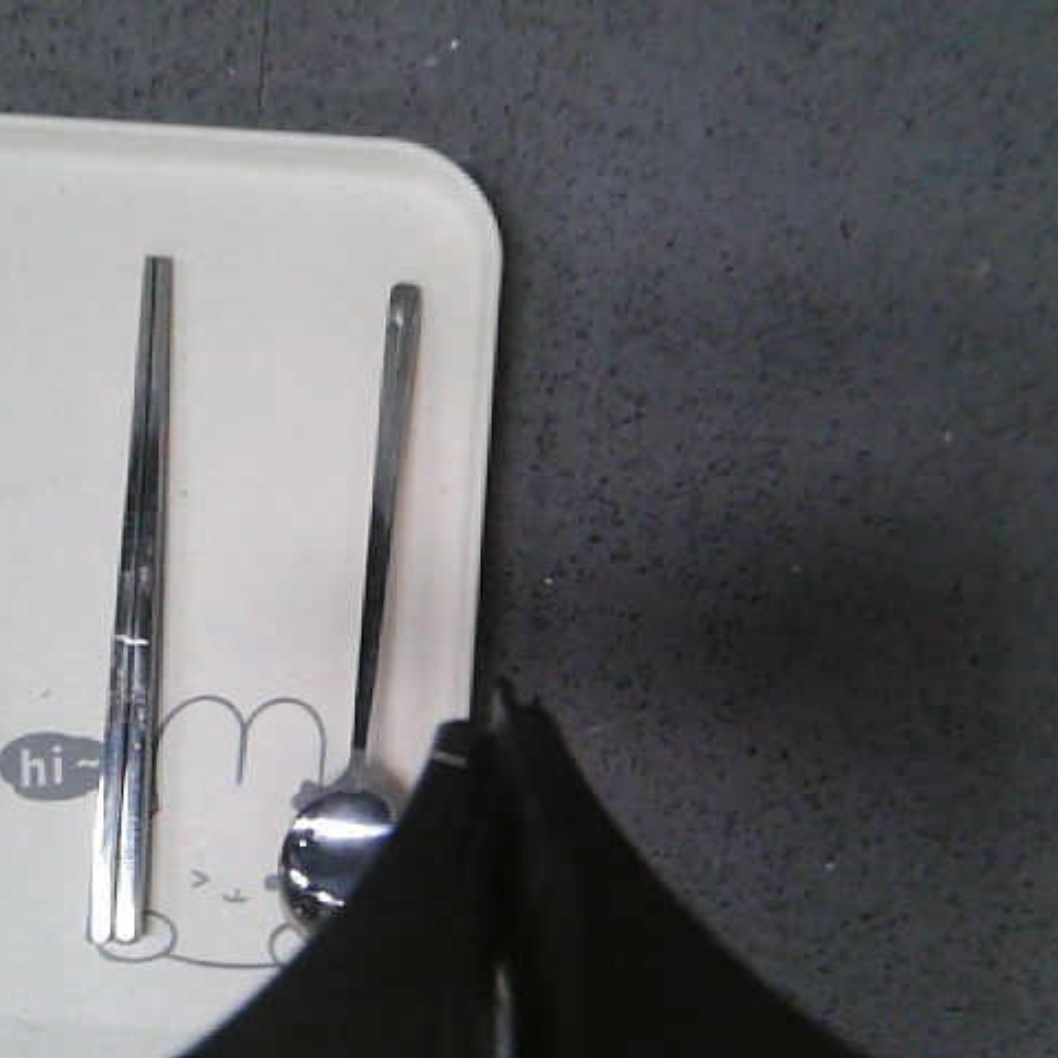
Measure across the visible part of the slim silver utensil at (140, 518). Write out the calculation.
Real size ≈ 18.9 cm
Edge pixels: (115, 939), (156, 259)
Size in the image = √((156 − 115)² + (939 − 259)²) = 681 px
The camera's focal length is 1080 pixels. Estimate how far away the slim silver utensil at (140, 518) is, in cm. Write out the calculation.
Depth = focal length × real size / size in the image = 1080 × 18.9 / 681 = 30.0 cm
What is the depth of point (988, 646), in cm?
30.5
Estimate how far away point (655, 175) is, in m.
0.325
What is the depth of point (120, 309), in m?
0.317
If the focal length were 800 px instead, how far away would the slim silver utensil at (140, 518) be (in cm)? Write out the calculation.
Depth = focal length × real size / size in the image = 800 × 18.9 / 681 = 22.2 cm
